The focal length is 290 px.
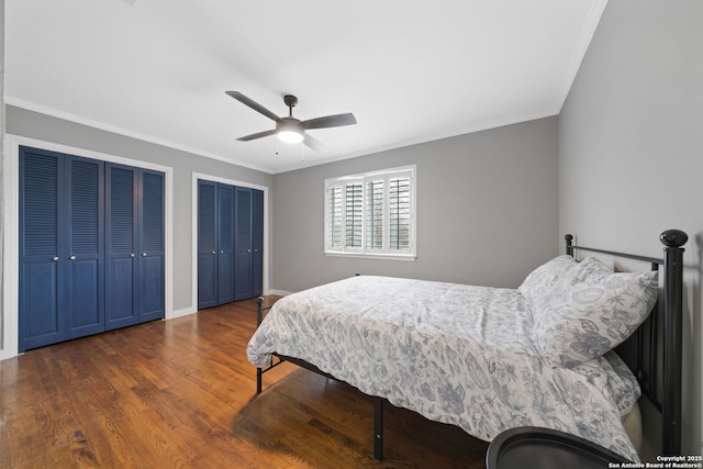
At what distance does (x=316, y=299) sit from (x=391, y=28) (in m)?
1.96

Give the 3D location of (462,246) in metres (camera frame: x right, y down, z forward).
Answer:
(1.36, 0.15, 3.60)

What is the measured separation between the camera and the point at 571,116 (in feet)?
8.27

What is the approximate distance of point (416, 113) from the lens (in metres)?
3.15

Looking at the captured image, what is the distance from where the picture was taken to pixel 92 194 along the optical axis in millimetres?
3373

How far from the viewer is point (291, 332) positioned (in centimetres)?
211

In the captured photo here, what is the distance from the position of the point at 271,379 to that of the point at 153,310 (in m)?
2.44

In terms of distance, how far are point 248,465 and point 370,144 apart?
12.0 ft

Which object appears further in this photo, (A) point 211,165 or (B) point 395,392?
(A) point 211,165

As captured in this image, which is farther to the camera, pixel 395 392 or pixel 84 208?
pixel 84 208

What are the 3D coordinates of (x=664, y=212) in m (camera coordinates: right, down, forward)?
(1.29, -0.09, 1.22)

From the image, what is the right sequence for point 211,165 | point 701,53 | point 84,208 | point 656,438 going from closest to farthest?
point 701,53 → point 656,438 → point 84,208 → point 211,165

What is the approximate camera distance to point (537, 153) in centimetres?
315

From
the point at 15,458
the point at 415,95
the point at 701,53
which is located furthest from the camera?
the point at 415,95

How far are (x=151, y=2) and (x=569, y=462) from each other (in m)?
2.99

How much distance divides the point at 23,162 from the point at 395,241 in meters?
4.16

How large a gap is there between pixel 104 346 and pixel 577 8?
4.91 meters

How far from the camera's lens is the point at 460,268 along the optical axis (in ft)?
11.8

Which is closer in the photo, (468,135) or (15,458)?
(15,458)

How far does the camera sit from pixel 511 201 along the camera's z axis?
330cm

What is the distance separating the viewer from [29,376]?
2.49m

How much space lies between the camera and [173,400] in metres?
2.18

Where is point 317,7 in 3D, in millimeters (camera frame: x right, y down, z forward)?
(-205, -1389, 1802)
